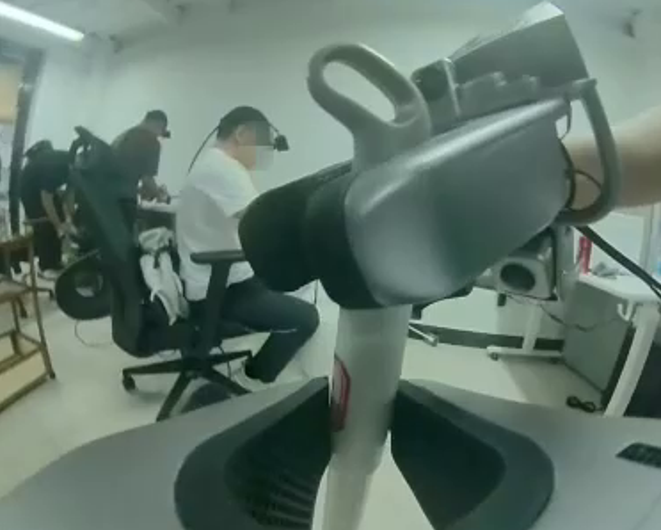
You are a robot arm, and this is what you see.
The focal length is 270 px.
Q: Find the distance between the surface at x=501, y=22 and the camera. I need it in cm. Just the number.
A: 131.6
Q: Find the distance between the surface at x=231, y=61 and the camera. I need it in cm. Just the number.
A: 201.6
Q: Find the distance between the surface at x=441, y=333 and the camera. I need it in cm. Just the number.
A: 187.8
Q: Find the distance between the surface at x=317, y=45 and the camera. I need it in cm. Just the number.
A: 177.5
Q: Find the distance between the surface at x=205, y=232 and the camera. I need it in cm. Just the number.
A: 89.1
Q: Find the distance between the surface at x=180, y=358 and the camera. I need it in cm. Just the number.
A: 118.3
